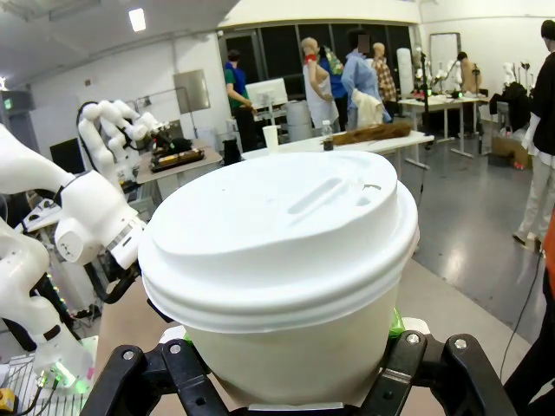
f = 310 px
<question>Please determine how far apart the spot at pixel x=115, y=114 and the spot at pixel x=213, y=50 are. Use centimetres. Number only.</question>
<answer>449.6</answer>
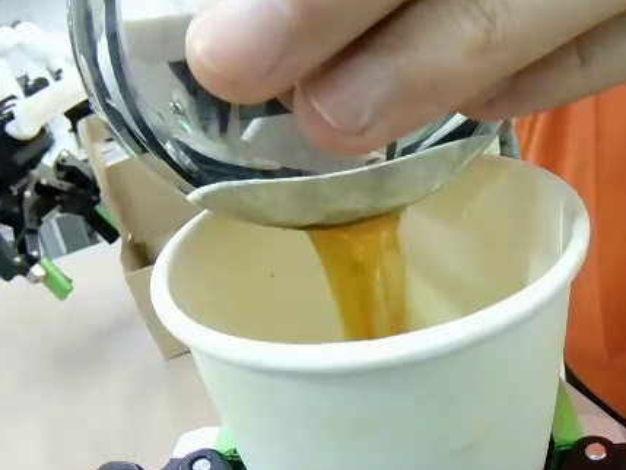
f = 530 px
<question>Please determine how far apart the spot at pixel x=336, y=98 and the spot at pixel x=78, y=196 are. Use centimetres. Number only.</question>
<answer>47.1</answer>
